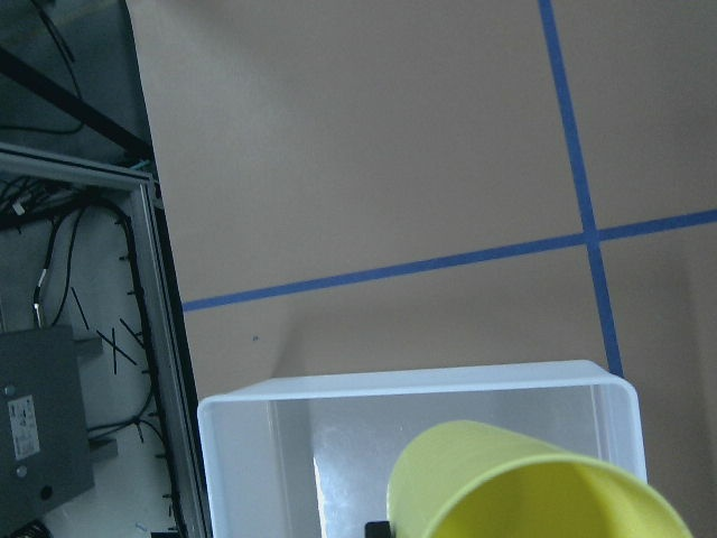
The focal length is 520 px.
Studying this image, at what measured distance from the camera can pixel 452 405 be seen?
1.509 ft

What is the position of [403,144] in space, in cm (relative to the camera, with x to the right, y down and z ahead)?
(4.0, -11.4, 46.5)

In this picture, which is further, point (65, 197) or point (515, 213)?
point (65, 197)

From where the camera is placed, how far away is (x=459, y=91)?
44.9cm

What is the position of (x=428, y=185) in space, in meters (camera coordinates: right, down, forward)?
(0.061, -0.076, 0.460)

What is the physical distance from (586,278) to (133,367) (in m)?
1.306

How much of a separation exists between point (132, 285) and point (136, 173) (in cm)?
30.1

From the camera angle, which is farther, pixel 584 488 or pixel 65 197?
pixel 65 197

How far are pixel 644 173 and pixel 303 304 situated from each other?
0.312 m

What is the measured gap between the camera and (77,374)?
1388mm

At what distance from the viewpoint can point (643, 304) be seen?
0.412 m

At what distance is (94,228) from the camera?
1.444 metres

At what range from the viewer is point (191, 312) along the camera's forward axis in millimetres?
537

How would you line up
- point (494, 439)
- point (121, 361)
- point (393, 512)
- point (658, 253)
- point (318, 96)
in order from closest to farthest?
1. point (393, 512)
2. point (494, 439)
3. point (658, 253)
4. point (318, 96)
5. point (121, 361)

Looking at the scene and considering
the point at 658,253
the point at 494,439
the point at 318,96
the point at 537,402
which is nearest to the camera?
the point at 494,439

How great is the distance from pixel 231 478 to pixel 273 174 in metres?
0.277

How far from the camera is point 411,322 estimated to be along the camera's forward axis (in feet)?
1.541

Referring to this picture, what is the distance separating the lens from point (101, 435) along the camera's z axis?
146.6 cm

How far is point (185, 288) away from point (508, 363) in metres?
0.326

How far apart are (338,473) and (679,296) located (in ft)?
1.085

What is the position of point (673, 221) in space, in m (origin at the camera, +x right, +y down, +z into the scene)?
(0.244, -0.039, 0.404)

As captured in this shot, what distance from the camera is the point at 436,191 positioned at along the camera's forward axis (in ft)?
1.502

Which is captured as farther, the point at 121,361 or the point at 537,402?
the point at 121,361
